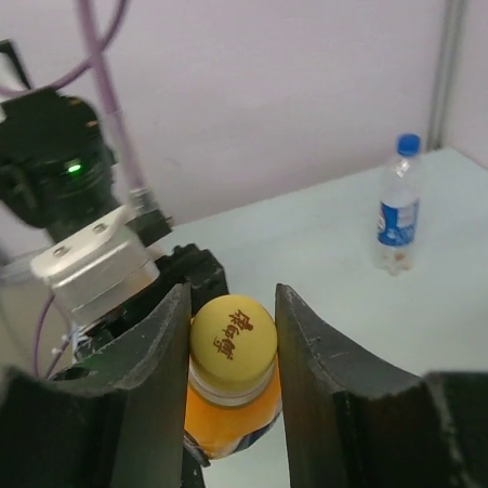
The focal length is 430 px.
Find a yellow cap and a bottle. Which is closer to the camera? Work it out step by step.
Yellow cap: at (232, 330), depth ≈ 13.5 cm
Bottle: at (403, 173), depth ≈ 58.2 cm
Comparison: 13.5 < 58.2
Closer: yellow cap
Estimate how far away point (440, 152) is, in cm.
95.6
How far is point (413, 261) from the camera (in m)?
0.717
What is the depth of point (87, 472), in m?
0.050
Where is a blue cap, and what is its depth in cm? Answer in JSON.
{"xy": [408, 143], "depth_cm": 56.0}
